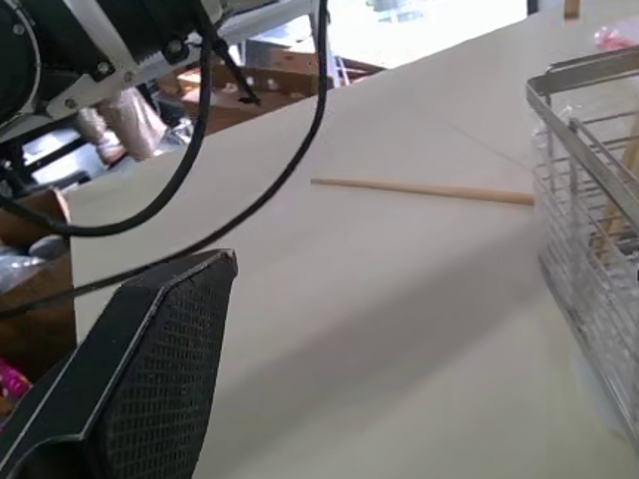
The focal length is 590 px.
Camera distance of the point at x=583, y=401?
Roughly 303 millimeters.
Straight-line distance, the point at x=164, y=427 to the point at x=166, y=410?
It comes to 2 millimeters.
Which object lies further away from the lens, the point at x=166, y=410 or the point at x=369, y=427?
It's the point at x=369, y=427.
Between the point at x=132, y=327 and the point at x=292, y=346, how far is it?
About 329 millimeters, straight-line.
quick q: the point at x=342, y=293 under 1000 millimeters from the cam?
Yes.
I'm trying to figure out if the point at x=292, y=346 or the point at x=132, y=327 is closer to the camera. Which?
The point at x=132, y=327 is nearer the lens.
Give me the range from the camera to the point at x=164, y=427.
It's roughly 71 millimeters from the lens.
